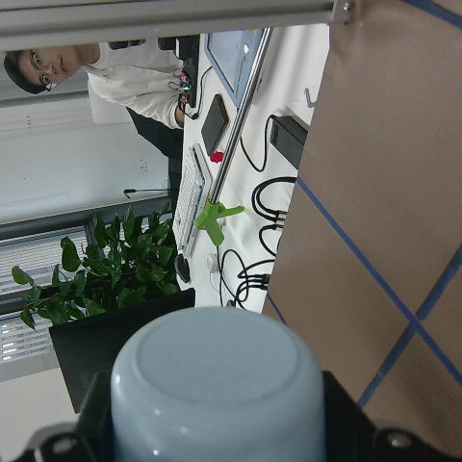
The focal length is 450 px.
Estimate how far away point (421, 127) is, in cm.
38.3
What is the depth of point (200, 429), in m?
0.101
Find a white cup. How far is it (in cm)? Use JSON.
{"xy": [218, 384], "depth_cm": 11.1}
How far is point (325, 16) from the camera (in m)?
0.418
